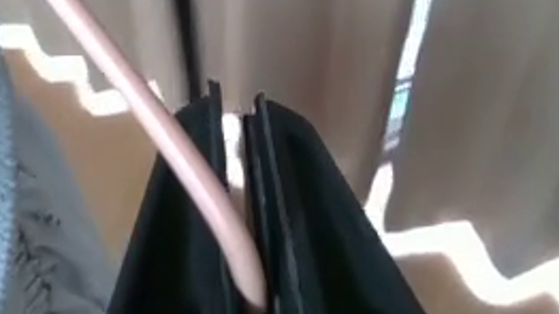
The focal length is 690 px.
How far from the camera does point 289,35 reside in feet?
2.84

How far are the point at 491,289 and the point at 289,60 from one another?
0.49 metres

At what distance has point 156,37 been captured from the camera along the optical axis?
0.98m

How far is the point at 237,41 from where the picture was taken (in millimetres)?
923

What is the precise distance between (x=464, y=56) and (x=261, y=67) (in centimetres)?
27.2

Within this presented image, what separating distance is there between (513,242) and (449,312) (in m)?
0.18

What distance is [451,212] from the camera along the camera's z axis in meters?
1.02

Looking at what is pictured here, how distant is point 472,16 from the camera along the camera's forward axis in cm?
73.6

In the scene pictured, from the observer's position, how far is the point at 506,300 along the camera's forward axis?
1.12m

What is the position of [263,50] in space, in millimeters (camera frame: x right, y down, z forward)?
(-22, -138, 909)

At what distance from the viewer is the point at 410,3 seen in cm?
76.0

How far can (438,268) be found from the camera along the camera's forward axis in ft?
3.80

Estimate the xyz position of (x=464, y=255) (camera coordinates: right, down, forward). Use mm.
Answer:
(273, 147, 1096)

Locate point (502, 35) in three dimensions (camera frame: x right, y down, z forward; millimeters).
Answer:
(224, -124, 744)

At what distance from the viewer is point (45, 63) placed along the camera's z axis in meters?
1.18

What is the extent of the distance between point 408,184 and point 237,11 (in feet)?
1.15
